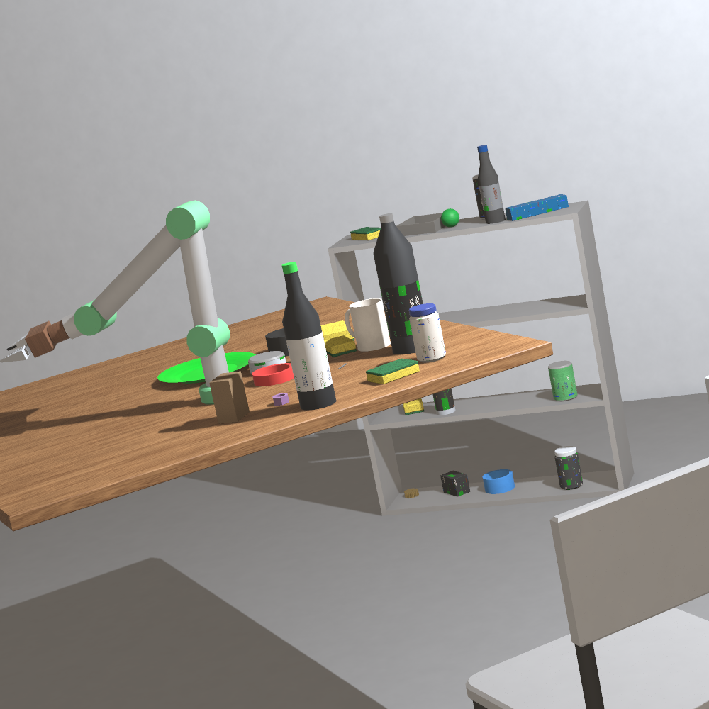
Depth estimate for the jar at pixel (427, 332), please. Use metres. About 3.64 meters
Depth estimate for the box at pixel (229, 397), please. Use metres. About 3.48 meters
Depth estimate for the surface at (238, 648), please. Use metres. About 4.56 meters
Depth estimate for the plate at pixel (195, 369), please. Use metres. About 4.04 meters
Depth estimate for the surface at (140, 342), please. Use metres. About 6.63 meters
Depth estimate for the sponge at pixel (392, 371), please. Use metres. About 3.56 meters
